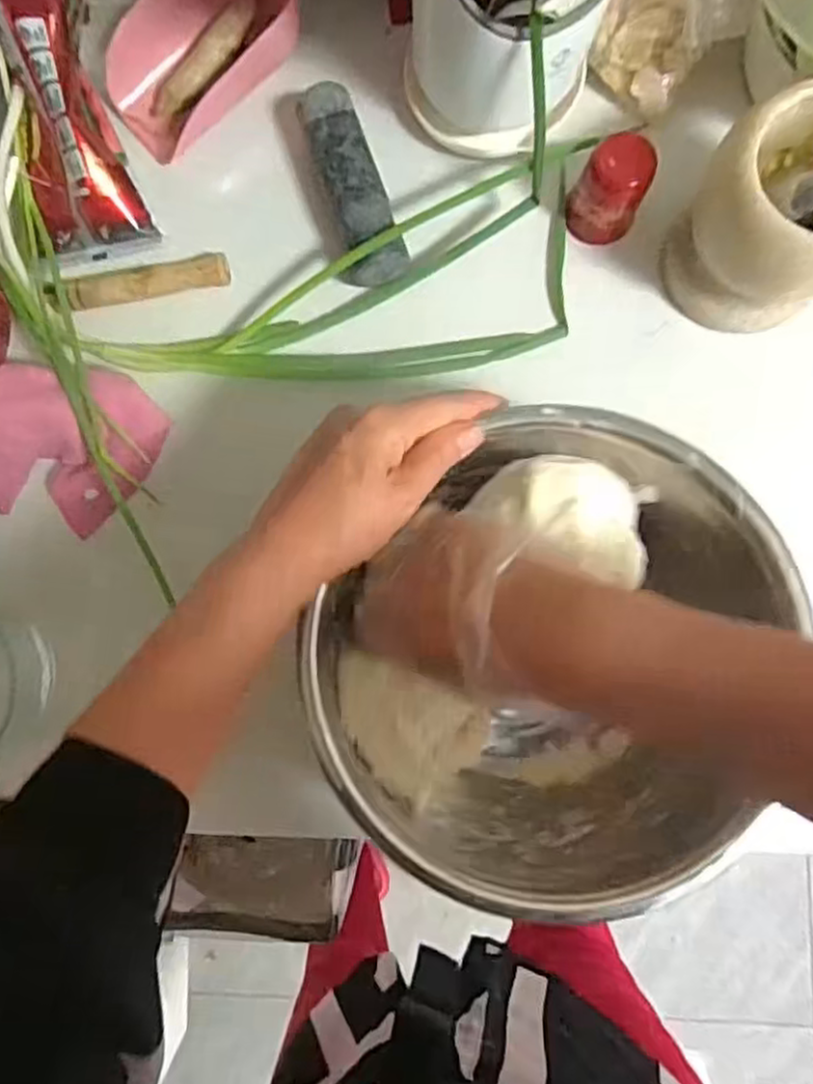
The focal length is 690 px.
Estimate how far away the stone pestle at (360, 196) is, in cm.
46.0
